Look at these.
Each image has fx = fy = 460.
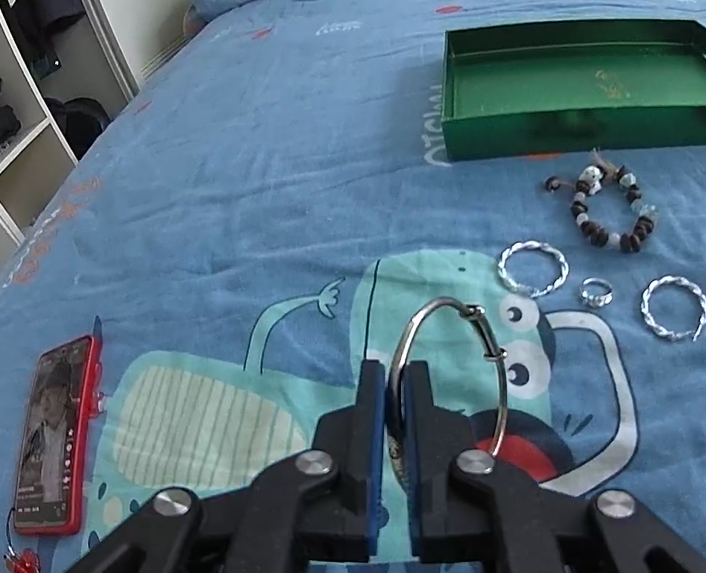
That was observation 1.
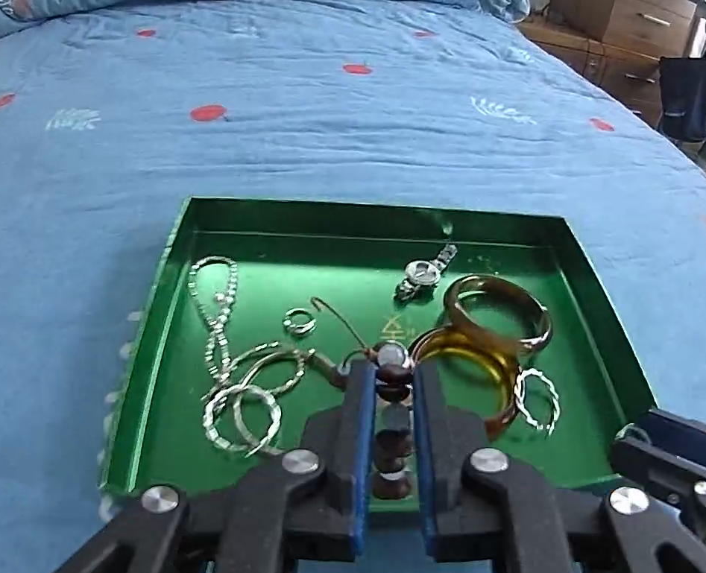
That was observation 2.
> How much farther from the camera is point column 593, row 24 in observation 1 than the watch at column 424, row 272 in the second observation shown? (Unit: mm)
64 millimeters
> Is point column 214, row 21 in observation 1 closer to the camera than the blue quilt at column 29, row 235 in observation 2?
no
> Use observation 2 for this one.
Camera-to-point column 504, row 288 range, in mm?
314 millimeters
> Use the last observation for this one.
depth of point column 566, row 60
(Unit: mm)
1357 millimeters
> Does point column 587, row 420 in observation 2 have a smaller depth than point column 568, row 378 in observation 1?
no
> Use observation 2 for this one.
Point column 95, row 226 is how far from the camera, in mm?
336 millimeters
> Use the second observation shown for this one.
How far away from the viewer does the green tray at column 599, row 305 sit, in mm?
289 millimeters
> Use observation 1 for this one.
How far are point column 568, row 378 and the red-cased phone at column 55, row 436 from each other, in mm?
332 millimeters
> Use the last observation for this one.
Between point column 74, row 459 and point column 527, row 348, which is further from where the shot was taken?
point column 527, row 348
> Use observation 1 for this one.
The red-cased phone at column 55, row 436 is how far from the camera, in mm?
268 millimeters
